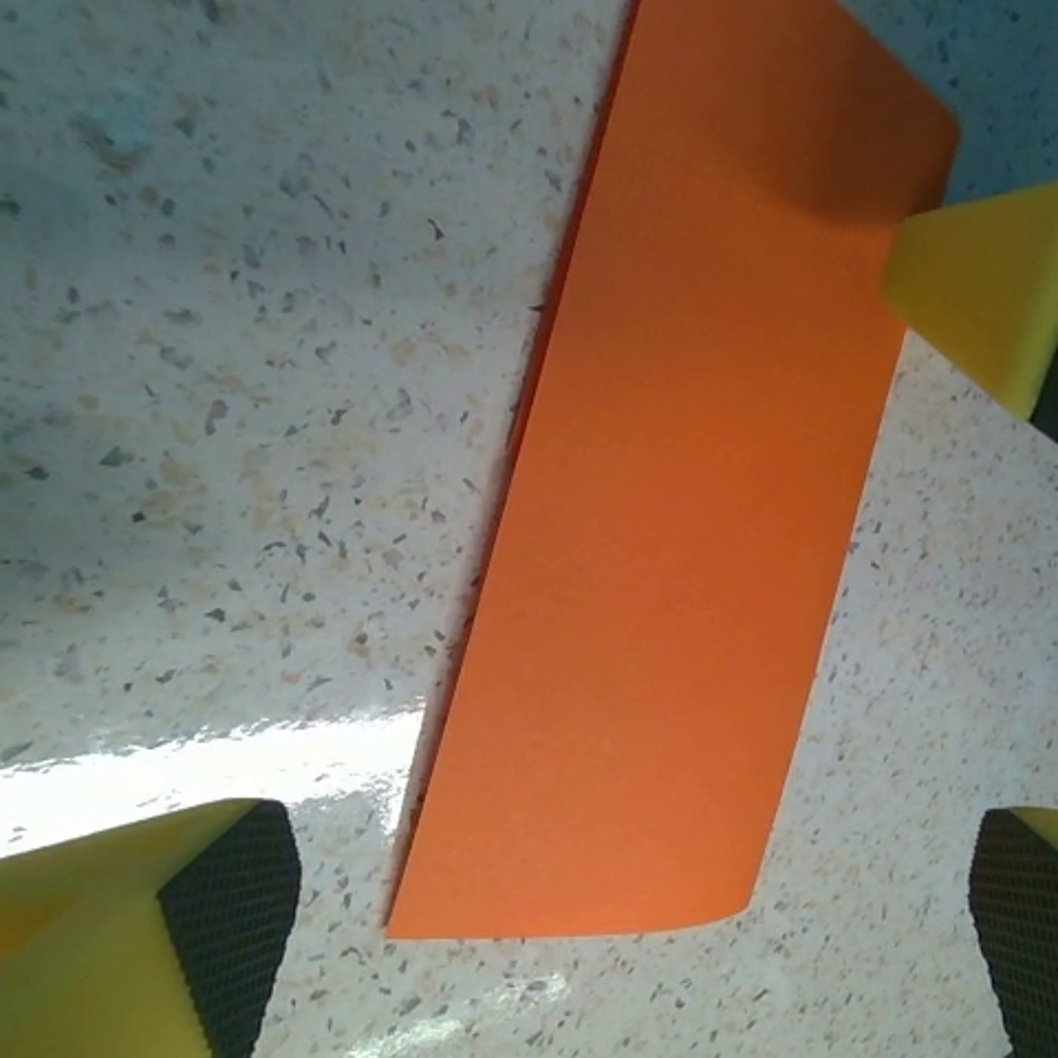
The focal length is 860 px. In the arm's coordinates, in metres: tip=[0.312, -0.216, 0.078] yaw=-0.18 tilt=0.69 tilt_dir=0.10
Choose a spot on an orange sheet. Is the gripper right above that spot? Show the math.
Orange sheet: pixel (721, 342)
Where the gripper would land: (387, 641)
Error right in the picture ≈ 0.072 m
Error up in the picture ≈ 0.046 m
Picture right, in the arm's axes = (cos(yaw), sin(yaw)) = (cos(-0.18), sin(-0.18)) = (0.984, -0.179)
Picture up, in the arm's axes = (-sin(yaw), cos(yaw)) = (0.179, 0.984)
Move = error right × picture right + error up × picture up = 0.072 × (0.984, -0.179) + 0.046 × (0.179, 0.984) = (0.079, 0.032) m
Goal = tip + move = (0.312, -0.216) + (0.079, 0.032) = (0.391, -0.184) m
Length of the move = √(0.079² + 0.032²) = 0.085 m
Lined up (within 0.02 m)? 0.085 ≥ 0.02, so no
